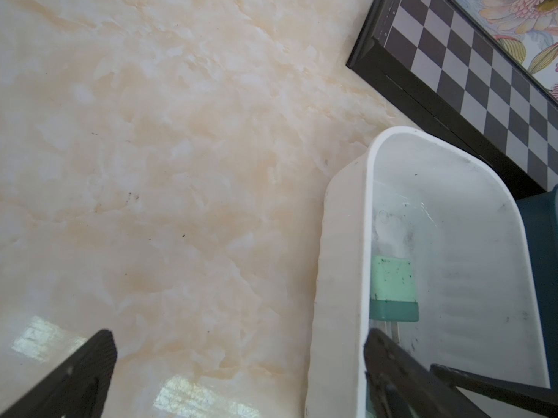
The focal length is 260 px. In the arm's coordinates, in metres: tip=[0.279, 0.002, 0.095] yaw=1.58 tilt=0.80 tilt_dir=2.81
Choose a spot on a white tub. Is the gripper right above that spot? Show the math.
White tub: at (417, 201)
Spot straight below the gripper: (200, 314)
Offset right in the picture ≈ 0.208 m
Offset up in the picture ≈ 0.088 m
Picture right, in the arm's axes = (cos(yaw), sin(yaw)) = (cos(1.58), sin(1.58)) = (-0.009, 1.000)
Picture up, in the arm's axes = (-sin(yaw), cos(yaw)) = (-1.000, -0.009)
Move = offset right × picture right + offset up × picture up = 0.208 × (-0.009, 1.000) + 0.088 × (-1.000, -0.009) = (-0.090, 0.207) m
Target = tip + move = (0.279, 0.002) + (-0.090, 0.207) = (0.189, 0.209) m
Distance to move = √((-0.090)² + 0.207²) = 0.226 m
Lined up (within 0.02 m)? 0.226 ≥ 0.02, so no
